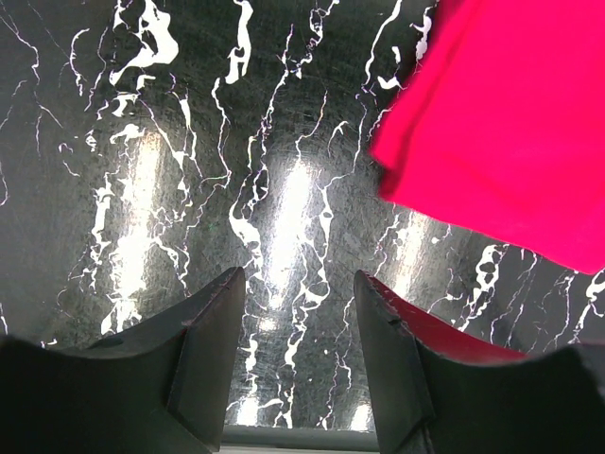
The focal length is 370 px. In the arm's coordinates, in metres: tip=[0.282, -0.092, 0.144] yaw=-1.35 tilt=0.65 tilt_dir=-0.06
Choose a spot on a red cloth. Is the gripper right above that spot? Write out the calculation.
Red cloth: pixel (490, 142)
Where the gripper would land: (265, 213)
Offset right in the picture ≈ 0.169 m
Offset up in the picture ≈ 0.054 m
Picture right, in the arm's axes = (cos(yaw), sin(yaw)) = (cos(-1.35), sin(-1.35)) = (0.219, -0.976)
Picture up, in the arm's axes = (-sin(yaw), cos(yaw)) = (0.976, 0.219)
Move = offset right × picture right + offset up × picture up = 0.169 × (0.219, -0.976) + 0.054 × (0.976, 0.219) = (0.090, -0.153) m
Target = tip + move = (0.282, -0.092) + (0.090, -0.153) = (0.372, -0.245) m
Distance to move = √(0.090² + (-0.153)²) = 0.178 m
Lined up (within 0.02 m)? 0.178 ≥ 0.02, so no
